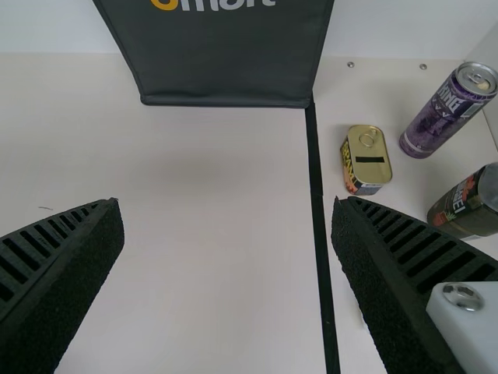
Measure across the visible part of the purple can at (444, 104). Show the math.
Real size ≈ 5.8 cm
Edges: (434, 94), (463, 125)
Size in the image = √((463 - 434)² + (125 - 94)²) = 42 px
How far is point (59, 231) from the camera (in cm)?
9.1
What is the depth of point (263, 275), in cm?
42.1
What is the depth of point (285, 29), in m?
0.403
